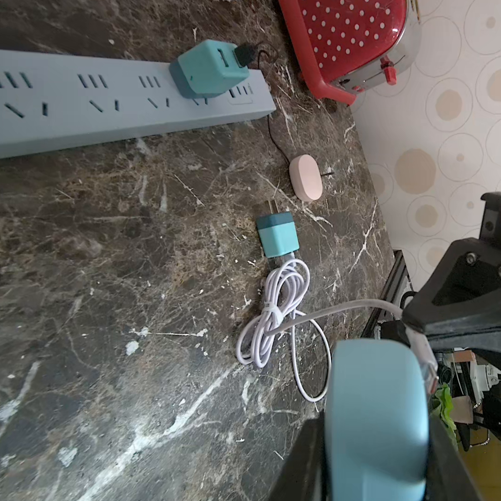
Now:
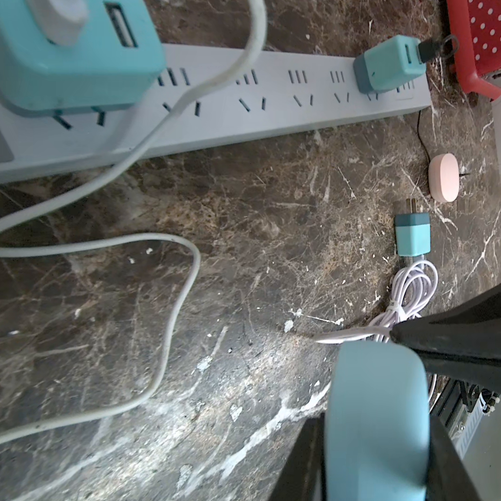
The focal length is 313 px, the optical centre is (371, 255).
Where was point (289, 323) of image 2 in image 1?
[133, 345]
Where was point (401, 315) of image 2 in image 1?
[278, 315]
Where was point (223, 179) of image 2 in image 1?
[6, 196]
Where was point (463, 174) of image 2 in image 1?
[328, 173]
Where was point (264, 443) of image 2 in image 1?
[116, 481]
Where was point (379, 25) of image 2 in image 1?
[207, 33]
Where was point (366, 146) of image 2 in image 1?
[209, 152]
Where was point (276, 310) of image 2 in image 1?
[112, 333]
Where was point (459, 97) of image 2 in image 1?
[314, 103]
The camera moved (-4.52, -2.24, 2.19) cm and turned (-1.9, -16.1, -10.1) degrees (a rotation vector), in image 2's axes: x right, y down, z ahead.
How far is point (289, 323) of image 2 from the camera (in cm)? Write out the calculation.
Match in image 1: (133, 345)
Lens distortion: small, but non-square pixels can throw off triangulation
Depth ~ 24.2 cm
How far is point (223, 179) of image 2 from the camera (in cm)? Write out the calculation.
Match in image 1: (6, 196)
Lens distortion: small
Corrected for the turn = (6, 196) rotated by (1.9, 16.1, 10.1) degrees = (175, 156)
Parallax in x = 175 - 223 = -48 px
Pixels from centre = 175 - 371 = -196 px
Depth = (focal length * move right - pixels from centre * move ahead) / parallax = (313 * (-4.52) - (-196) * 2.19) / (-48) = (-1414.76 - (-429.24)) / (-48) = -985.52 / (-48) = 20.5 cm
